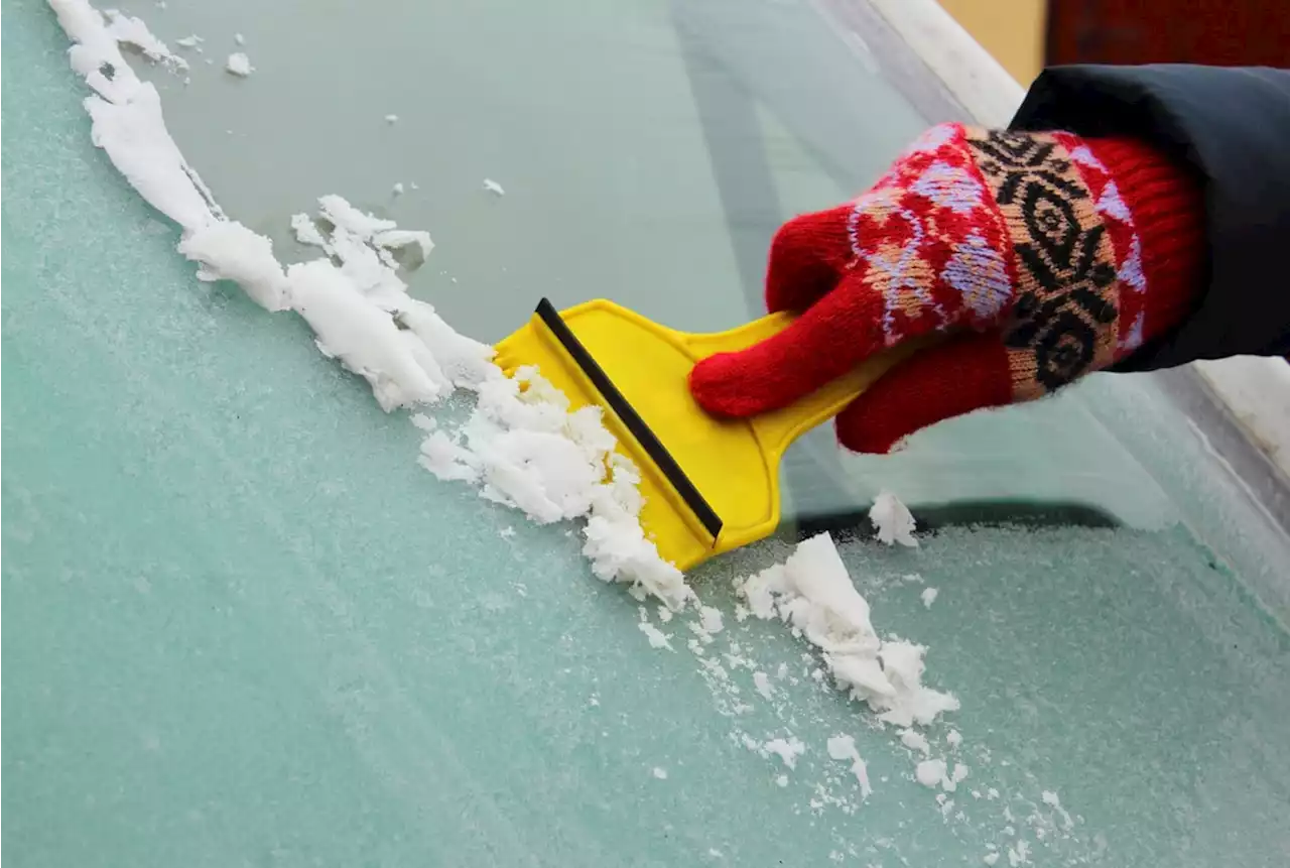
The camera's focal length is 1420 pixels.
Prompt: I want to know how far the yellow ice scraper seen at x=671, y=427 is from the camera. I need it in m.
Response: The yellow ice scraper seen at x=671, y=427 sits 0.530 m from the camera.

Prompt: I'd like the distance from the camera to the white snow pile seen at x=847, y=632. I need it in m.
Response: Looking through the camera, the white snow pile seen at x=847, y=632 is about 0.513 m away.

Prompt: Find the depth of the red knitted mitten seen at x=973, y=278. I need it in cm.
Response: Measured from the camera, the red knitted mitten seen at x=973, y=278 is 50.3 cm away.

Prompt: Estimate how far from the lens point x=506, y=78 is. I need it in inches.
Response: Point x=506, y=78 sits 25.3 in from the camera.

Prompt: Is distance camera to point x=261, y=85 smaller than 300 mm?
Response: No.

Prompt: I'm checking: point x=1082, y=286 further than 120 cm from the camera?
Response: No.

